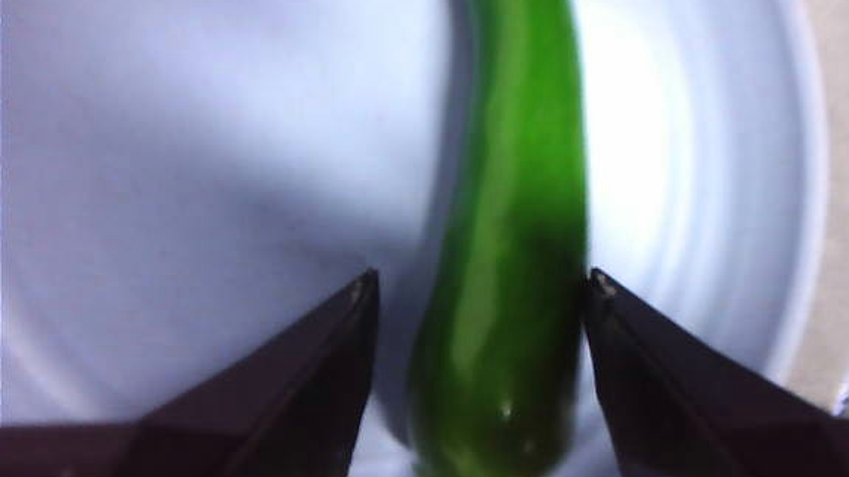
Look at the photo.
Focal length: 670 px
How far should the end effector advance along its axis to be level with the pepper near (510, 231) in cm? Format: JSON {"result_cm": 1.5}
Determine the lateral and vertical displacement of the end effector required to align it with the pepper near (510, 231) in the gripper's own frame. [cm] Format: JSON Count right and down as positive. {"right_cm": 0.6, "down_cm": -0.6}
